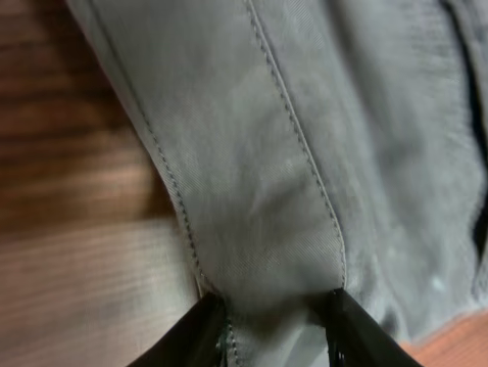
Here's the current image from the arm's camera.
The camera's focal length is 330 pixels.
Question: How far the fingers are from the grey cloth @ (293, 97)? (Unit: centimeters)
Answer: Approx. 7 centimeters.

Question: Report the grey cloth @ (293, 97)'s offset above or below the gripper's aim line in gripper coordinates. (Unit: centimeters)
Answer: Up 5 centimeters.

